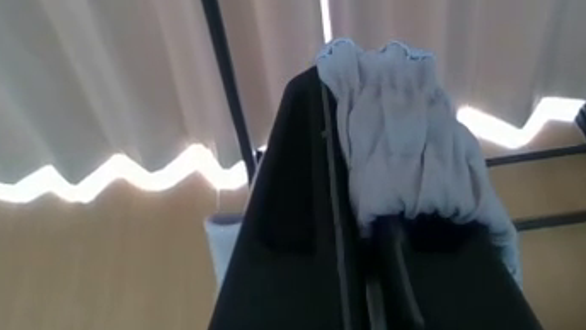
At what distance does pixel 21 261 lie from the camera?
1.237 meters

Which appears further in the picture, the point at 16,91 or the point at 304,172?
the point at 16,91

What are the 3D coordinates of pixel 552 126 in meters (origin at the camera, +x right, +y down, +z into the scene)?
(0.588, -0.089, 1.260)

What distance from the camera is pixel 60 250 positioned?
1239 millimetres

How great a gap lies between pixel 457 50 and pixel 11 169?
1.006 m

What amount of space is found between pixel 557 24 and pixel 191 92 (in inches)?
28.87

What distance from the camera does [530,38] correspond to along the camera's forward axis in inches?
41.48

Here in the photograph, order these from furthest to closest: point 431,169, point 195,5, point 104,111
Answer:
point 104,111 > point 195,5 > point 431,169

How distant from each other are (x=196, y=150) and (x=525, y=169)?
73.5 cm

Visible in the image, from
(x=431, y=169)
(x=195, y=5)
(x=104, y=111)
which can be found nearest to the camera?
(x=431, y=169)

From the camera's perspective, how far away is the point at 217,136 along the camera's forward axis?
1.221 meters

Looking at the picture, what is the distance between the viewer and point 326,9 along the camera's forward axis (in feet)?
3.215

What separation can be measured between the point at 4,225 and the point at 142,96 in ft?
1.572

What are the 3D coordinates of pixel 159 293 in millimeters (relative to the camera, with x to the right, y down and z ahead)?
(-268, 253, 1155)

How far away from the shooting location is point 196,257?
46.79 inches

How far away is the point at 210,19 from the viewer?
75.7 centimetres

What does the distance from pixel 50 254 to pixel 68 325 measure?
179 millimetres

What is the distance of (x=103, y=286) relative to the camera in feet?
3.865

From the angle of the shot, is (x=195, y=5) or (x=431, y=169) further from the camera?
(x=195, y=5)

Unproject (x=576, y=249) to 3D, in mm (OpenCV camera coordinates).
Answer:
(544, 160, 1089)

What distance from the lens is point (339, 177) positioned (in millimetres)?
89

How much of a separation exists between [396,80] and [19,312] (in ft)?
4.105

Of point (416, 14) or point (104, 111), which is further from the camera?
point (104, 111)
